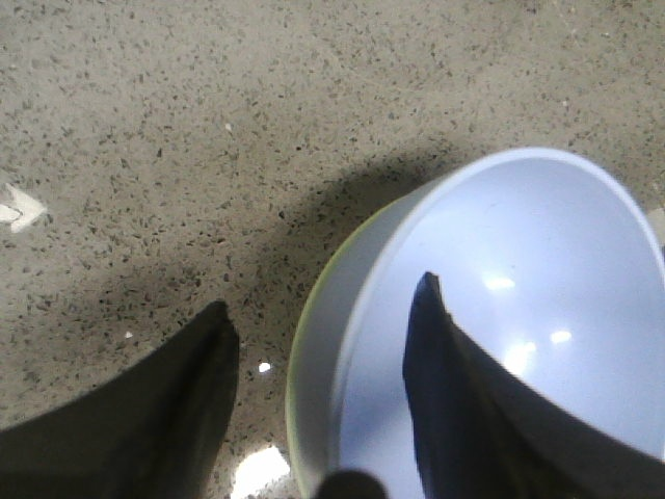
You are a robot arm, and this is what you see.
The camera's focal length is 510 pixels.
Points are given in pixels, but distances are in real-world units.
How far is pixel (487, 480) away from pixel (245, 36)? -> 19.4 centimeters.
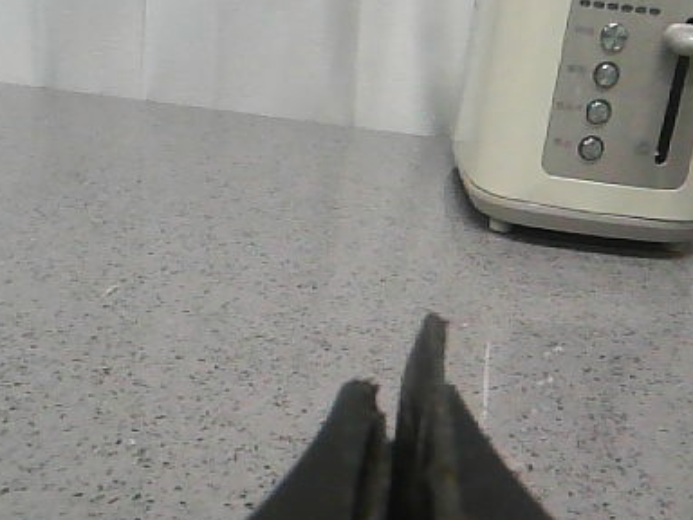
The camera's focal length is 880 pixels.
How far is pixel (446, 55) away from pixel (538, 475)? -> 51.9 centimeters.
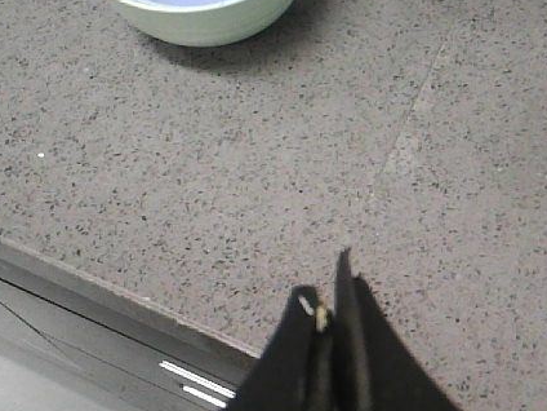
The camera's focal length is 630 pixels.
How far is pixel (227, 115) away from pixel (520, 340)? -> 19.0 centimeters.
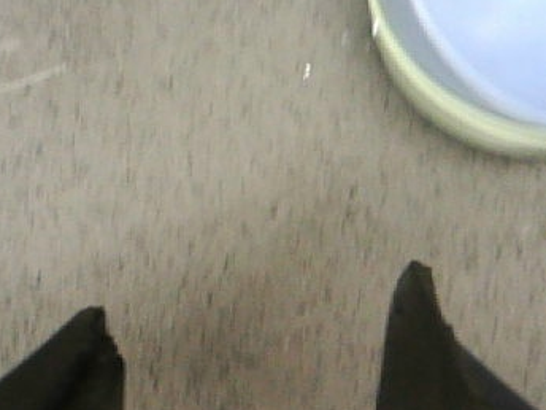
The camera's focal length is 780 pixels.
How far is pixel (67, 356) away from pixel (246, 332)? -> 19.8 centimeters.
